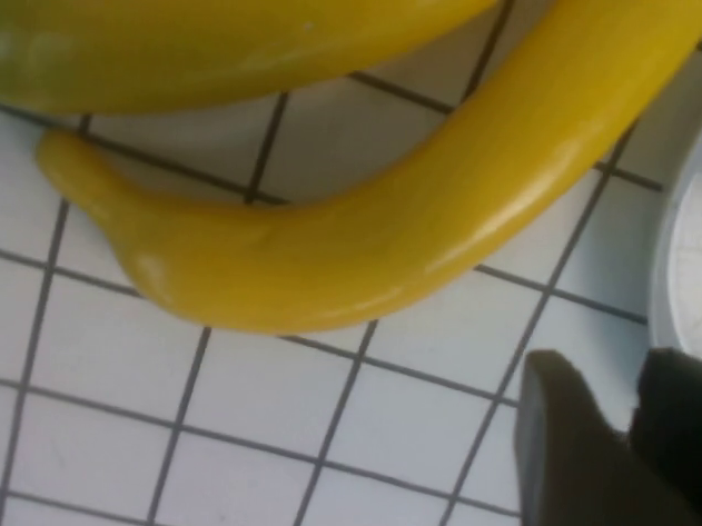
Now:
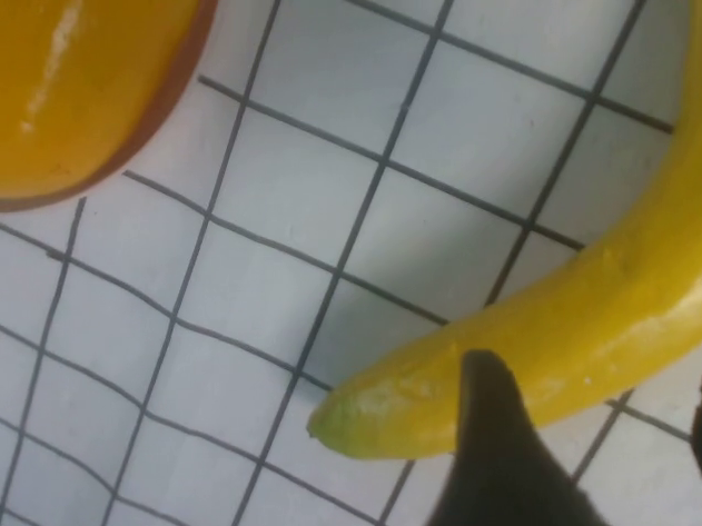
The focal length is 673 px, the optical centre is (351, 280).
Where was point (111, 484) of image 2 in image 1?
out of view
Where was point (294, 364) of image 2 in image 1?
out of view
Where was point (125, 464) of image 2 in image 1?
out of view
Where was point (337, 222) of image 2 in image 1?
out of view
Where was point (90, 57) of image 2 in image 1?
out of view
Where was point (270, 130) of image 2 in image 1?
out of view
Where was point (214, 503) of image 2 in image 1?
out of view
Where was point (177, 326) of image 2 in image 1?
out of view
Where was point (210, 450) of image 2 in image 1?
out of view
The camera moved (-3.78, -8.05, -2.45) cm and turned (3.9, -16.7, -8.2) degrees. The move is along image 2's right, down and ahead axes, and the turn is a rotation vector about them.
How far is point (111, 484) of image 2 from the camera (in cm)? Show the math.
In image 1: out of view, so can't triangulate
Depth ~ 26.7 cm
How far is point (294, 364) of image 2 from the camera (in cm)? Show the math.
In image 1: out of view, so can't triangulate
Depth ~ 23.6 cm
